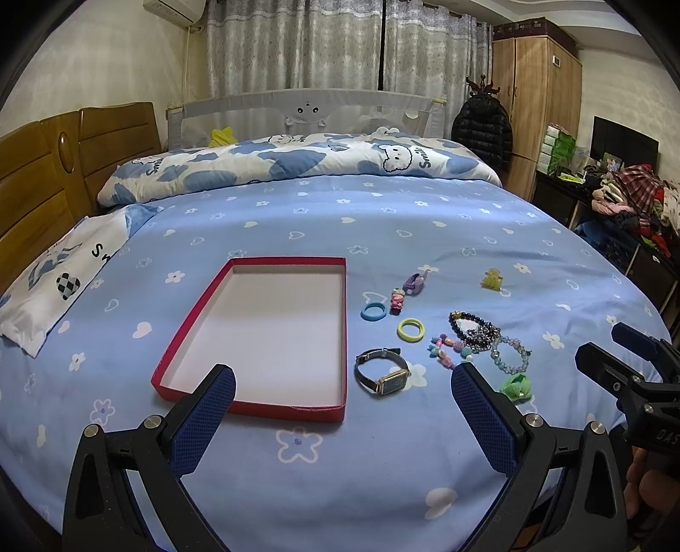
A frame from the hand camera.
<question>quick q: point <431, 347> farther from cam than point <131, 254>? Yes or no?</question>
<answer>no</answer>
<question>From where this photo was taken, how far away is point <219, 181>, in cm?</question>
<answer>88.9 centimetres or so.</answer>
<question>What's the straight distance from point <488, 212> over to point <365, 187>, in cm?</question>
<answer>Around 44.6 centimetres, point to point.</answer>
<question>Depth of point <159, 155> from the viewer, in cm?</question>
<answer>95.7 centimetres or so.</answer>
